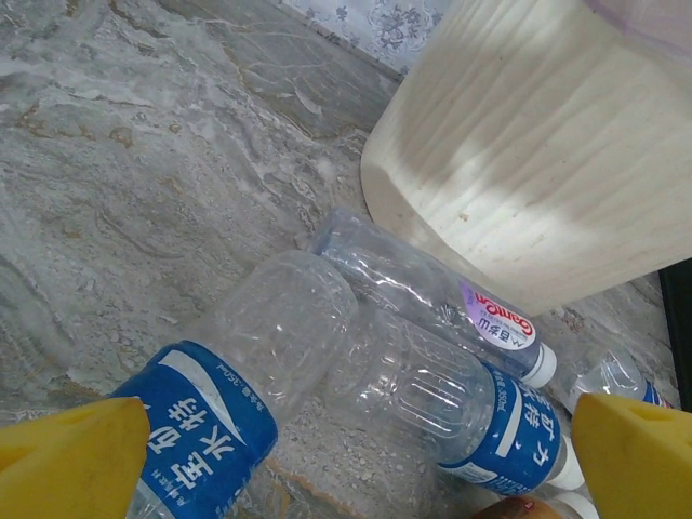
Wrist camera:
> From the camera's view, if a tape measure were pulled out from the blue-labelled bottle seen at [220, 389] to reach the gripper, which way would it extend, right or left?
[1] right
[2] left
[1] right
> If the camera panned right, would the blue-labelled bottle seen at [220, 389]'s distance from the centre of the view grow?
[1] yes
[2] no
[1] yes
